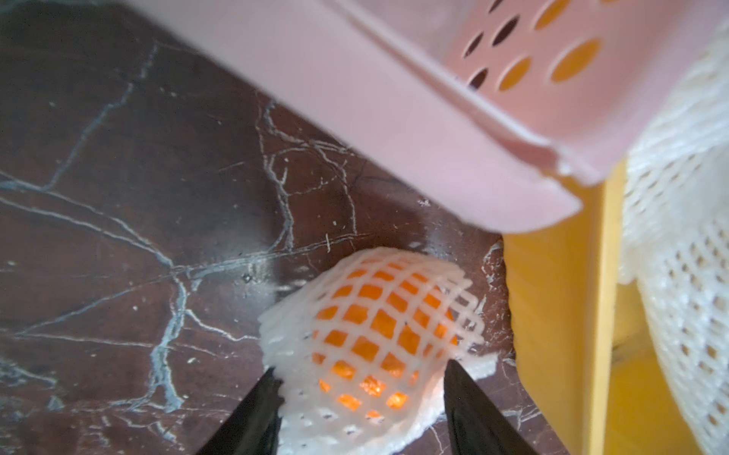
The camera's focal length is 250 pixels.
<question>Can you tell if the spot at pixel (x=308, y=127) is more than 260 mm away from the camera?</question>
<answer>no</answer>
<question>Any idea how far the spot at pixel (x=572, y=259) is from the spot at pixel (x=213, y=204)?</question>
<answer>Somewhere around 138 mm.</answer>
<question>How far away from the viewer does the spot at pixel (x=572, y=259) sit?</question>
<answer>Approximately 84 mm.</answer>
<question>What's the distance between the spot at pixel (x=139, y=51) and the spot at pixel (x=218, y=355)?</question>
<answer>Just about 129 mm.</answer>
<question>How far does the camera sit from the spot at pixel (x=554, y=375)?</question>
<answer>The spot at pixel (x=554, y=375) sits about 123 mm away.</answer>
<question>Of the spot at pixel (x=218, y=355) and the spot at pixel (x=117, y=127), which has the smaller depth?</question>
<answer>Pretty sure it's the spot at pixel (x=117, y=127).</answer>
